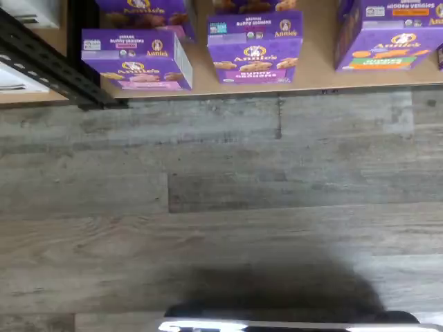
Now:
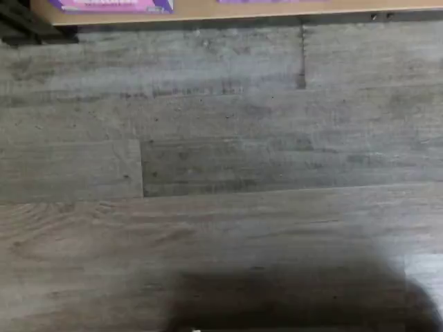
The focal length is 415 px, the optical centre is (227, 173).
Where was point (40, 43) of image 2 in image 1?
[103, 108]
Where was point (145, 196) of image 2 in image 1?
[169, 212]
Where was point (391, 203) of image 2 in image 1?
[342, 218]
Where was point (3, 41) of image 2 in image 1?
[79, 107]
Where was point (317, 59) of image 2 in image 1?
[289, 119]
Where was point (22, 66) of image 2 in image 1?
[90, 123]
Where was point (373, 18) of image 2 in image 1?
[324, 93]
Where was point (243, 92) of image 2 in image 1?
[238, 141]
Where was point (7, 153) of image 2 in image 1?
[77, 182]
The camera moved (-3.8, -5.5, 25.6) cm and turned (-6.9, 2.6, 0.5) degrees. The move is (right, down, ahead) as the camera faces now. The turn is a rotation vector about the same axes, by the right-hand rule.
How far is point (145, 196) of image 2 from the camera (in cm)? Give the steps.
Match in image 1: (169, 212)
Lens distortion: small
Corrected for the turn = (169, 212) rotated by (6.9, -2.6, -0.5) degrees = (150, 163)
Disparity in y = 163 − 196 = -33 px
Pixels from centre = 163 − 173 = -10 px
Depth = (focal length × move down − pixels from centre × move ahead) ÷ disparity = (415 × (-5.5) − (-10) × 25.6) ÷ (-33) = (-2282.5 − (-256)) ÷ (-33) = -2026.5 ÷ (-33) = 61.4 cm
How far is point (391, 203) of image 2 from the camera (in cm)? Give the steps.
Match in image 1: (342, 218)
Lens distortion: small
Corrected for the turn = (342, 218) rotated by (6.9, -2.6, -0.5) degrees = (322, 167)
Disparity in x = 322 − 391 = -69 px
Pixels from centre = 322 − 227 = 95 px
Depth = (focal length × move right − pixels from centre × move ahead) ÷ disparity = (415 × (-3.8) − 95 × 25.6) ÷ (-69) = (-1577 − 2432) ÷ (-69) = -4009 ÷ (-69) = 58.1 cm
